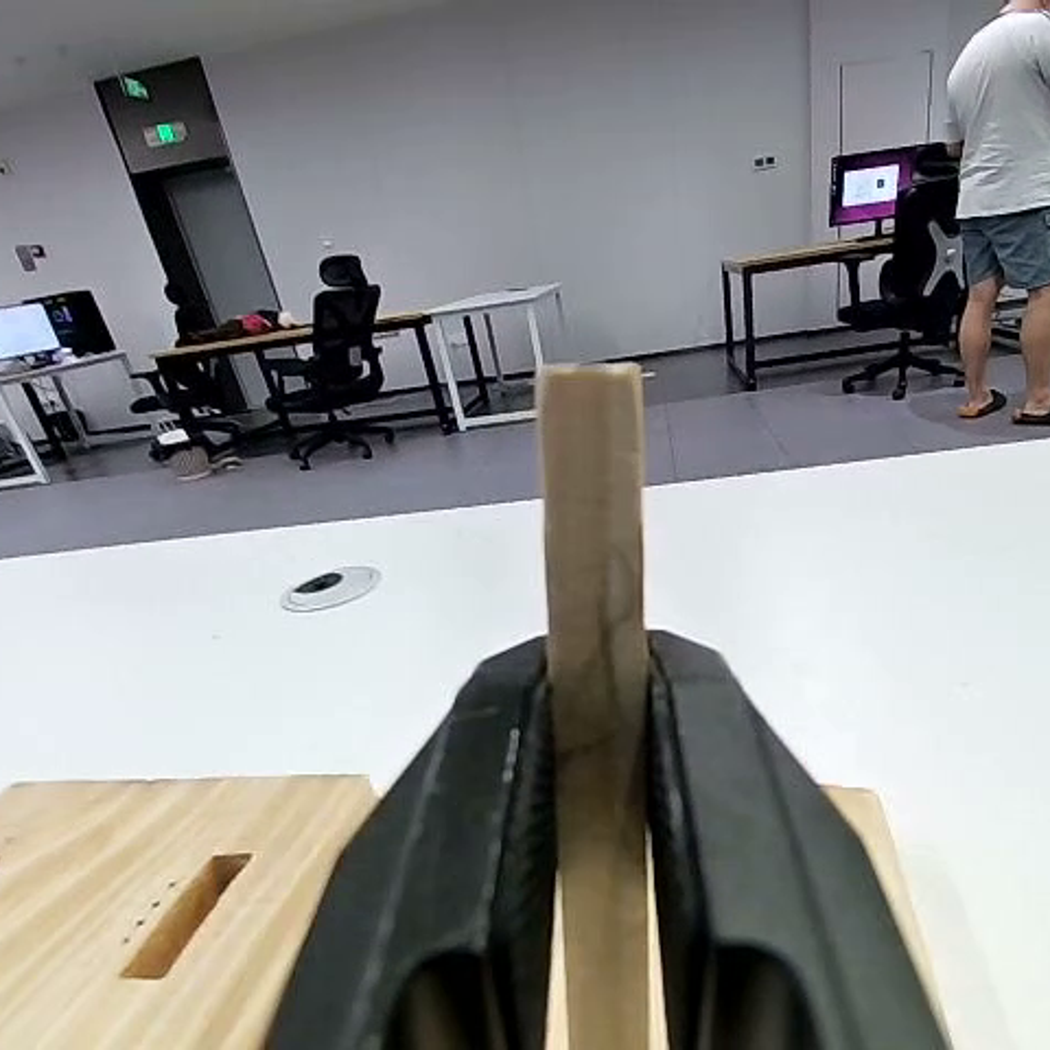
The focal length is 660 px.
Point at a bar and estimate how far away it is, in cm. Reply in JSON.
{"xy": [596, 655], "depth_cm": 7.8}
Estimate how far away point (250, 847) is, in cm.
17.5
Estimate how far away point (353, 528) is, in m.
0.471
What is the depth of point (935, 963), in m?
0.153
